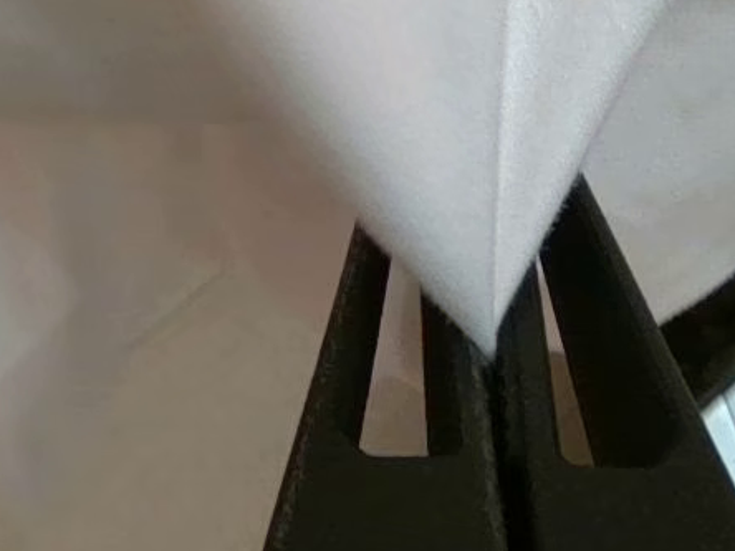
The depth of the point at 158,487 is 0.650 m.
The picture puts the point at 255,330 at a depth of 0.644 m.
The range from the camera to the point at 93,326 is 0.634 m.
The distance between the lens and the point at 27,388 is 0.636 m.
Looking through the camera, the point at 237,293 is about 0.648 m away.
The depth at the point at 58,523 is 0.642 m.
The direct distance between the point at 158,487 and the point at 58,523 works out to 0.060 m.
